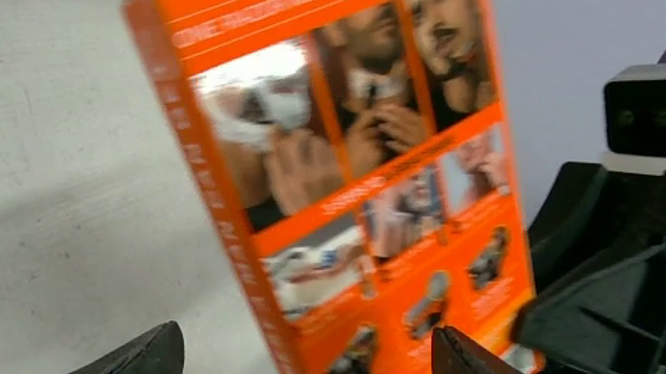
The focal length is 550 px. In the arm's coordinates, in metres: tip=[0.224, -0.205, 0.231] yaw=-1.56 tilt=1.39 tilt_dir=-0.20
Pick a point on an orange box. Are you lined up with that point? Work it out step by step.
Orange box: at (322, 63)
Going straight down, the gripper lands at: (298, 336)
Offset right in the picture ≈ -0.026 m (as if seen from straight overhead; perspective puts the point's pixel right of the landing spot)
Offset up in the picture ≈ 0.057 m
Picture right, in the arm's axes = (cos(yaw), sin(yaw)) = (cos(-1.56), sin(-1.56)) = (0.011, -1.000)
Picture up, in the arm's axes = (-sin(yaw), cos(yaw)) = (1.000, 0.011)
Move = offset right × picture right + offset up × picture up = -0.026 × (0.011, -1.000) + 0.057 × (1.000, 0.011) = (0.057, 0.027) m
Target = tip + move = (0.224, -0.205) + (0.057, 0.027) = (0.281, -0.178) m
Distance to move = √(0.057² + 0.027²) = 0.063 m
Lined up (within 0.02 m)? 0.063 ≥ 0.02, so no
